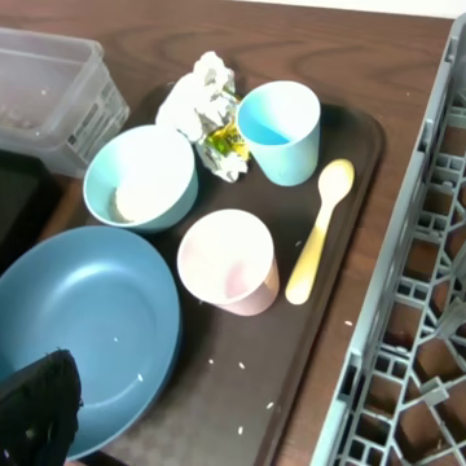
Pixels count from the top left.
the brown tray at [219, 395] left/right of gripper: Left
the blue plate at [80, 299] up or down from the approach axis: Down
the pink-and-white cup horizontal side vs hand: Left
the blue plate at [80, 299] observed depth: 42.7cm
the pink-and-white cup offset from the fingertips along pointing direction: 27.1cm
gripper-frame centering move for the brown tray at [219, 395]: Left: 5.1cm; down: 20.8cm
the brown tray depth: 36.2cm
